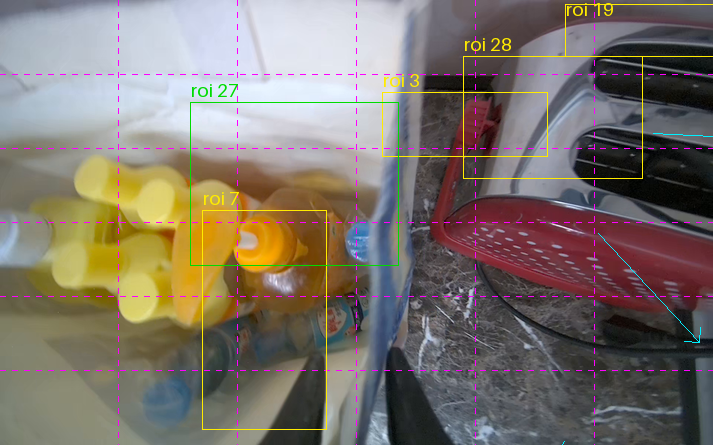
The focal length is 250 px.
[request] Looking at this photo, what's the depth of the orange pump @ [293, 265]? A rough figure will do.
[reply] Depth: 18 cm.
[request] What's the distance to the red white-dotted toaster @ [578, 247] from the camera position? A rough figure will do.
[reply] It's 18 cm away.
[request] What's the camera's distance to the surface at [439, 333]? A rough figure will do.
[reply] The surface at [439, 333] sits about 34 cm away.
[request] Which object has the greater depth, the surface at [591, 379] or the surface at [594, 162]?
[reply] The surface at [591, 379] is farther.
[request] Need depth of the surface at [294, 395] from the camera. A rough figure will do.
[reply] Close to 7 cm.
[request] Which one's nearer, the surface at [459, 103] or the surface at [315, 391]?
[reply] The surface at [315, 391] is closer.
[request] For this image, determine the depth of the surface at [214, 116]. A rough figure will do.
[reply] I'd say 15 cm.
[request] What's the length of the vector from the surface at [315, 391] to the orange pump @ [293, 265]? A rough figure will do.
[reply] Roughly 11 cm.
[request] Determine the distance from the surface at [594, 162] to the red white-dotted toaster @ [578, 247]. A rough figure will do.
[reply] roughly 6 cm
